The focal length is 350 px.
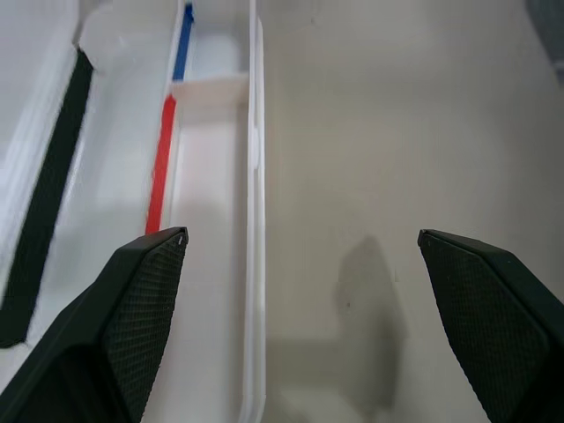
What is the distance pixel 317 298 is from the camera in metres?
0.115

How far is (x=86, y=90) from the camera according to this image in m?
0.163

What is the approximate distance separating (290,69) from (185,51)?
48 millimetres

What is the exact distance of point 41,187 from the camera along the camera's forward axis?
13.3 cm

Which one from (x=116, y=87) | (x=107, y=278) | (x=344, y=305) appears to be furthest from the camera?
(x=116, y=87)

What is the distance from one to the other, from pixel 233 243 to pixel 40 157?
85mm

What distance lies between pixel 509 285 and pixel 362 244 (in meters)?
0.058

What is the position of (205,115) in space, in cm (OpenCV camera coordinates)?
(-3.3, -4.3, 15.1)

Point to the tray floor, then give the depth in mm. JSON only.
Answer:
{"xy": [210, 167], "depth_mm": 141}

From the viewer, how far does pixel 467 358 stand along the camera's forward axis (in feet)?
0.255

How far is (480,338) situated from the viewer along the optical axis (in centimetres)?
7.3

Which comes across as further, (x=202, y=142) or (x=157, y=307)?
(x=202, y=142)

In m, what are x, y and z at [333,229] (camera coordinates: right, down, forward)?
(0.018, 0.006, 0.124)

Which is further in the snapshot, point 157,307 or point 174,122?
point 174,122

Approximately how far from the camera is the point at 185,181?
0.458 ft

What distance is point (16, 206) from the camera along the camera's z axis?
12.3 cm

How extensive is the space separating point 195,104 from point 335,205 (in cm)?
7.7

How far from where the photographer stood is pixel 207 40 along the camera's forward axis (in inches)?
6.61
